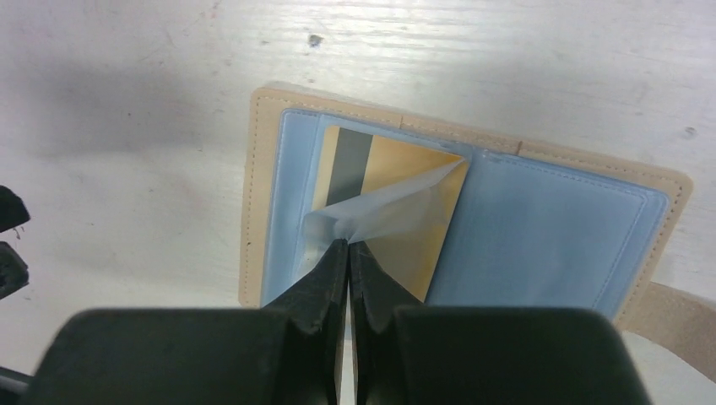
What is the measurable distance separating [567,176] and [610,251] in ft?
0.108

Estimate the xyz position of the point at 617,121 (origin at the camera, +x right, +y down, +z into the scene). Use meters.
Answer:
(0.089, -0.028, 0.123)

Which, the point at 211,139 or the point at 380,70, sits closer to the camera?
the point at 380,70

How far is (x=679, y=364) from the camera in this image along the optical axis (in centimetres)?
14.4

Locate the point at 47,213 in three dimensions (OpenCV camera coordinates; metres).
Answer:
(-0.165, 0.006, 0.194)

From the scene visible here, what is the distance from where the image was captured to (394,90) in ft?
0.446

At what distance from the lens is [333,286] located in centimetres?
9.4

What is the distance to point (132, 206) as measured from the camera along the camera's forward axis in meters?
0.179

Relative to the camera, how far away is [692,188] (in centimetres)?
12.4

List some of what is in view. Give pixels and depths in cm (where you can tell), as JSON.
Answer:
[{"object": "card holder", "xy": [253, 211], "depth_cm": 16.4}, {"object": "clear film", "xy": [397, 211]}, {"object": "gold credit card", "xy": [397, 169], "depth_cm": 14.1}]

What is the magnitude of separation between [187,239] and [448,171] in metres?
0.127

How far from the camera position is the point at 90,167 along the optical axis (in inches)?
7.00

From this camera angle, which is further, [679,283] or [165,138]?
[165,138]

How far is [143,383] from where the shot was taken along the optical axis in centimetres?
2.9

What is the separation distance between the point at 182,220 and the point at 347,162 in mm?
89

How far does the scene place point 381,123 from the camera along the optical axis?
141 mm

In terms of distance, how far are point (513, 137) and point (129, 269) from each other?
0.644 feet
